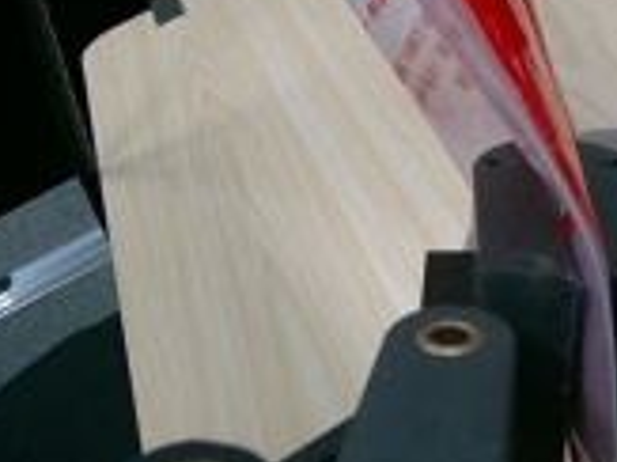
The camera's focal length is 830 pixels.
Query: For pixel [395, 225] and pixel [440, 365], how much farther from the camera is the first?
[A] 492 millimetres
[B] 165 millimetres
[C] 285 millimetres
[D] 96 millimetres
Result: C
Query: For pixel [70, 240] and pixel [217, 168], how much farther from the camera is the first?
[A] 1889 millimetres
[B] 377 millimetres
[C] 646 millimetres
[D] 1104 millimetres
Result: D
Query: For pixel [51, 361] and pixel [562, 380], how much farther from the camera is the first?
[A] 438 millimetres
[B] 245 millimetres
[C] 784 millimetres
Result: A
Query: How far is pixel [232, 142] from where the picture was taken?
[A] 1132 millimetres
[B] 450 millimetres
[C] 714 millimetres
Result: B
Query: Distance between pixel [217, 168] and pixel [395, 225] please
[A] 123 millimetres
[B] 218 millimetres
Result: A
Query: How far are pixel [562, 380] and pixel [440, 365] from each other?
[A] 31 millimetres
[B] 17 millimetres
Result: B
